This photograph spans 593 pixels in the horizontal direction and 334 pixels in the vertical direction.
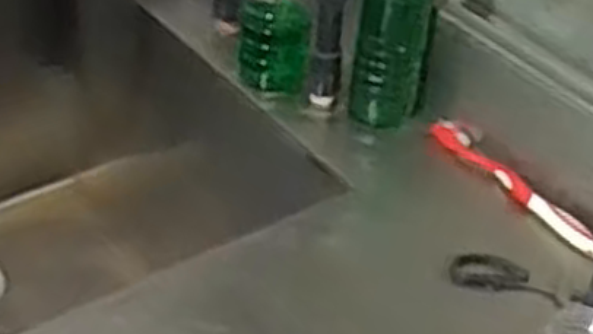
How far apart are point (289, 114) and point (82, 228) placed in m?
0.395

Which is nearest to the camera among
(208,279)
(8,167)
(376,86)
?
(208,279)

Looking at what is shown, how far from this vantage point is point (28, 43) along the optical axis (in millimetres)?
1229

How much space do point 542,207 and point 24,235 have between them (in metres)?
0.670

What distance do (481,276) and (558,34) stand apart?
0.997 ft

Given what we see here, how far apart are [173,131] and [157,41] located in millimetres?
133

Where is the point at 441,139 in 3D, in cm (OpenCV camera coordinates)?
(12.2, -2.3, 91.3)

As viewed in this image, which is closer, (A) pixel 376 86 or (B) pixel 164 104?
(A) pixel 376 86

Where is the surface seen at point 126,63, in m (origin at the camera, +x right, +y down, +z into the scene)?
(-0.189, -0.115, 1.177)

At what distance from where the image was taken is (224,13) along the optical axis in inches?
39.91

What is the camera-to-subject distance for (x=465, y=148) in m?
0.893

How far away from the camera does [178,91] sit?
119.1cm

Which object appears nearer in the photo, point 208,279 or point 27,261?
point 208,279

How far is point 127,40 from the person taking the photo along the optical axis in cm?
115.8

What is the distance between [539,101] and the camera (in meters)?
0.853

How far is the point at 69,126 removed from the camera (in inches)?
50.76

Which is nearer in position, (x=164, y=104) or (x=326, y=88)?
(x=326, y=88)

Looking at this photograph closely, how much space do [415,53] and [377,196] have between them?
5.90 inches

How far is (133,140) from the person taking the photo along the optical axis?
1.257 metres

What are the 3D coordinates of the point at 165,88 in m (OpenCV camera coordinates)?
(-0.146, -0.088, 1.187)

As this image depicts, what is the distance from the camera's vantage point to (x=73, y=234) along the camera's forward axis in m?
1.262

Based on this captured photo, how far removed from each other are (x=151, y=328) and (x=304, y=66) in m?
0.331

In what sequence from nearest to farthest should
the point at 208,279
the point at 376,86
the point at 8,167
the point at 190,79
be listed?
the point at 208,279, the point at 376,86, the point at 190,79, the point at 8,167
